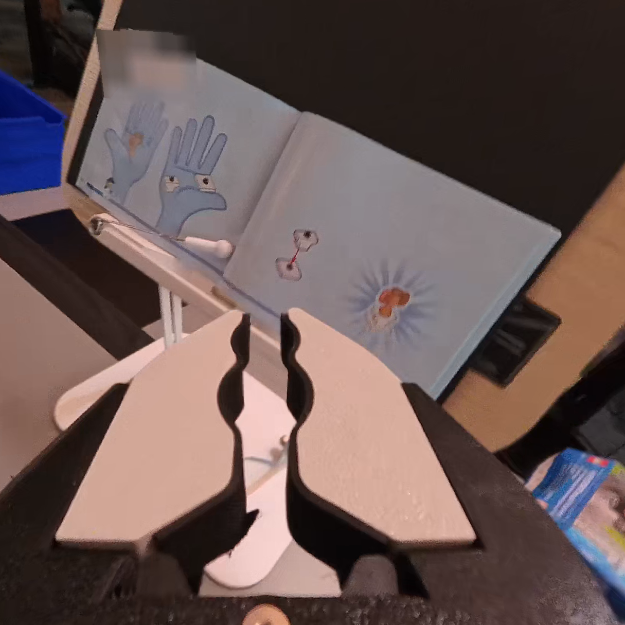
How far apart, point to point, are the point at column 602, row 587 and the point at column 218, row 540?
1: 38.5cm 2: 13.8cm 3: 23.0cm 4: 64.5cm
1
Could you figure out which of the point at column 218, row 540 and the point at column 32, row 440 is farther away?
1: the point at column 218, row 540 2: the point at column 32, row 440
2
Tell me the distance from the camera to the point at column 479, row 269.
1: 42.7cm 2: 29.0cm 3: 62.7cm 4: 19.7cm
4
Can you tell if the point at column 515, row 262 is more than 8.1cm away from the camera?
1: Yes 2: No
1
